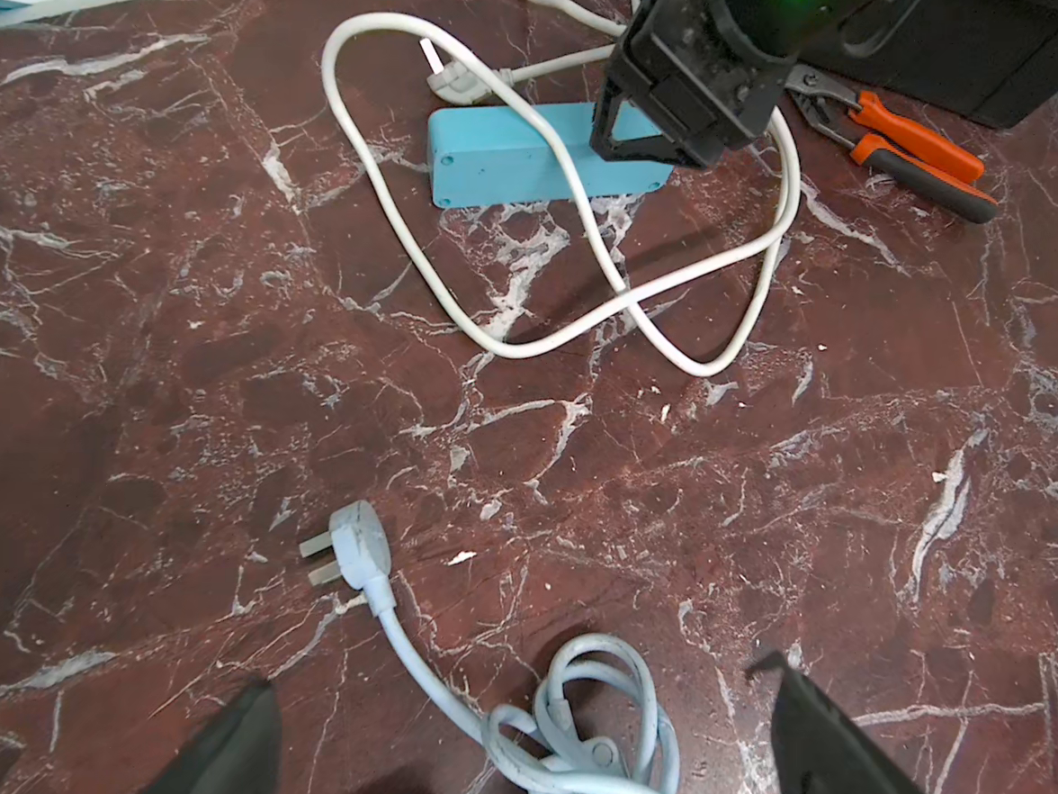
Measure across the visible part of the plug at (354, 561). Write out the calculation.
True span ≈ 4.4 cm
Edge pixels: (308, 577), (388, 550)
Span in the image = √((388 - 308)² + (577 - 550)²) = 84 px
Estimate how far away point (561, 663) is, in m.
0.29
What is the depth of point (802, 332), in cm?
40.2
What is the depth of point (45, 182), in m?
0.35
